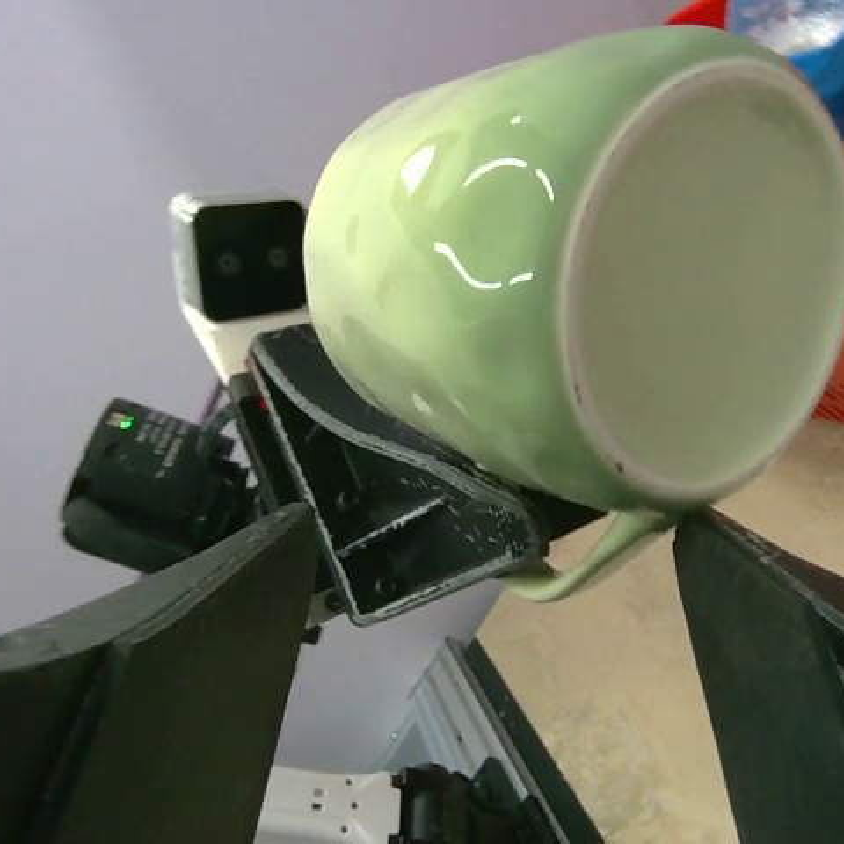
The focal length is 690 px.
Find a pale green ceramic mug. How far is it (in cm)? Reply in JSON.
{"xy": [581, 250], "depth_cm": 9.4}
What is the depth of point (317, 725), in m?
0.852
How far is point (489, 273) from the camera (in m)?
0.100
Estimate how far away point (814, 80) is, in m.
0.471
